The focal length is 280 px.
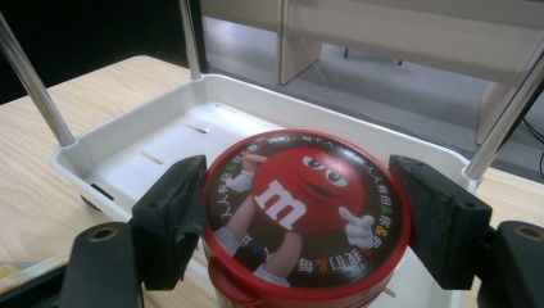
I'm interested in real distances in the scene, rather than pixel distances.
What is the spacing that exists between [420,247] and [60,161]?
27.7 centimetres

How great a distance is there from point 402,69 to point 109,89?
6.602 ft

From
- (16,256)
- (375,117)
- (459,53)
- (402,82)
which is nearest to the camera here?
(16,256)

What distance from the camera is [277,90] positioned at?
174.6cm

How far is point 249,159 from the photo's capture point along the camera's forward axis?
0.310ft

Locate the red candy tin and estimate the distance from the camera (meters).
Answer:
[306,212], 0.081 meters

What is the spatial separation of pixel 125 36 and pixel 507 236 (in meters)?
1.257

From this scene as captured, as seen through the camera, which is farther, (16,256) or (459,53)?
(459,53)

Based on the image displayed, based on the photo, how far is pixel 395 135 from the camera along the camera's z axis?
27.1 cm

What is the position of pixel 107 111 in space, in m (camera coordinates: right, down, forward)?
(-0.256, -0.067, 0.432)

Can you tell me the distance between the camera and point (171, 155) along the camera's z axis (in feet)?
0.972

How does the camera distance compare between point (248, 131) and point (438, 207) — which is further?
point (248, 131)

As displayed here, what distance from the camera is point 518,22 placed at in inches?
42.50

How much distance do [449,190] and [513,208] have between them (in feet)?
1.039

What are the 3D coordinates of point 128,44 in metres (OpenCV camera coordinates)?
(-0.559, -0.429, 1.086)

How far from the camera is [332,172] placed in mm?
92

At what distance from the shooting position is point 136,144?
305 mm

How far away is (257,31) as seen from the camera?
8.299ft
